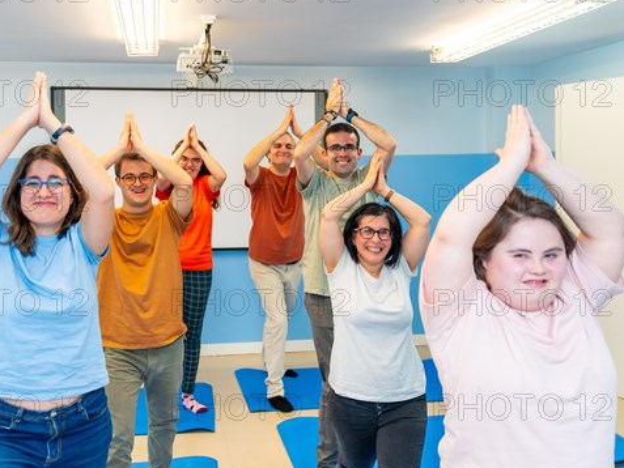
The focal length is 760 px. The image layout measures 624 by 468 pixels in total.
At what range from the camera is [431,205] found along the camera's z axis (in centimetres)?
696

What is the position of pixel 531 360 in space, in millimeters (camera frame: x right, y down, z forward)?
(453, 261, 1585)

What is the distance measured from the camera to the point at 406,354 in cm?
279

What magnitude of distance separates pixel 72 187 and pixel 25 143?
428 cm

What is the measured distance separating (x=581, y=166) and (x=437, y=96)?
1806 mm

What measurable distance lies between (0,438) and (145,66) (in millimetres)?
4736

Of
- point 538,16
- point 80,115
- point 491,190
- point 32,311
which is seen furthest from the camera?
point 80,115

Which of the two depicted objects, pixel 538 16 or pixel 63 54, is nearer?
pixel 538 16

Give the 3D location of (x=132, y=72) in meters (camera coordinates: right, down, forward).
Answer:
(-1.49, -1.34, 6.32)

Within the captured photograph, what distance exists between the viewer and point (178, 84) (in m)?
6.36

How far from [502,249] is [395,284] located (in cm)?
124

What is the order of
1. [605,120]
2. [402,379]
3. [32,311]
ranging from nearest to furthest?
[32,311], [402,379], [605,120]

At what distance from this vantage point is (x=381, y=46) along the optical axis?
551cm

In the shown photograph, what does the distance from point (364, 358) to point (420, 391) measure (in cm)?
23

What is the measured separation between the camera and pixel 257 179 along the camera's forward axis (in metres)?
4.83

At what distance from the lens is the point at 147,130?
20.8 feet

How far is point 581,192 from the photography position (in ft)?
5.38

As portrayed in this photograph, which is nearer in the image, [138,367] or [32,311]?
[32,311]

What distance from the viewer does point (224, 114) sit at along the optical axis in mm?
6454

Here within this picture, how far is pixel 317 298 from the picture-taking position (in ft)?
11.8

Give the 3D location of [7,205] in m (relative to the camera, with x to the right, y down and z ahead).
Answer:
(-0.88, -0.08, 2.20)

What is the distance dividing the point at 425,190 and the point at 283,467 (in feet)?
11.7

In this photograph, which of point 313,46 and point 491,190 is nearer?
point 491,190
